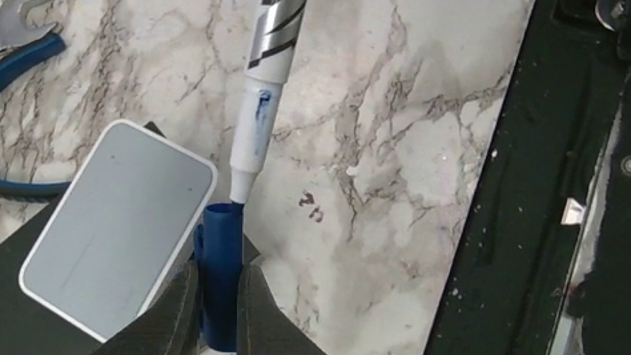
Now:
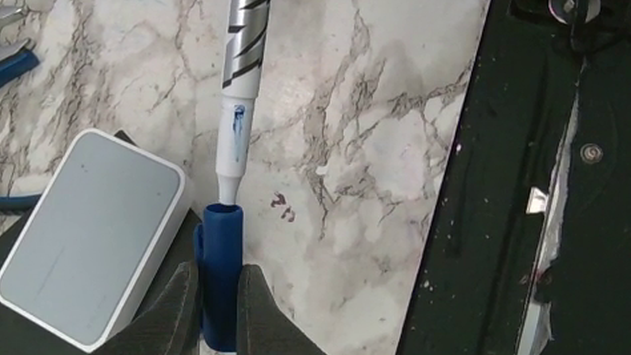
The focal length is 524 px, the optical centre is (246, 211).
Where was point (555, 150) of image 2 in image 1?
[594, 161]
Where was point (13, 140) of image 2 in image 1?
[38, 125]
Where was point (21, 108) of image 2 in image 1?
[46, 93]
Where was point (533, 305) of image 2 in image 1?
[564, 319]
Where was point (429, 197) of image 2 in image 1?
[462, 203]
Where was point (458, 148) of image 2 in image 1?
[494, 154]
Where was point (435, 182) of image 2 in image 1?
[469, 188]
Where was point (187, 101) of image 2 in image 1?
[216, 94]
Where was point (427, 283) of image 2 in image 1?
[456, 291]
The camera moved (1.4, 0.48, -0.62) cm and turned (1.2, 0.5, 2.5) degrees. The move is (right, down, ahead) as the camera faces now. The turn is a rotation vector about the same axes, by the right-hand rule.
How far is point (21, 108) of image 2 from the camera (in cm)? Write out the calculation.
Same point in image 1: (46, 93)
Lens distortion: small
With the camera's turn undone = (46, 93) rotated by (-1.2, -0.5, -2.5) degrees = (37, 113)
Parallax in x = 37 − 21 = 16 px
Pixels from centre = 37 − 246 = -209 px
Depth = (focal length × move right − pixels from centre × move ahead) / parallax = (524 × 1.4 − (-209) × (-0.62)) / 16 = (733.6 − 129.58) / 16 = 604.02 / 16 = 37.8 cm
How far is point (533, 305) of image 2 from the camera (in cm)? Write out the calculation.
Same point in image 1: (564, 319)
Lens distortion: small
With the camera's turn undone = (564, 319) rotated by (-1.2, -0.5, -2.5) degrees = (564, 316)
Parallax in x = 564 − 533 = 31 px
Pixels from centre = 564 − 246 = 318 px
Depth = (focal length × move right − pixels from centre × move ahead) / parallax = (524 × 1.4 − 318 × (-0.62)) / 31 = (733.6 − (-197.16)) / 31 = 930.76 / 31 = 30.0 cm
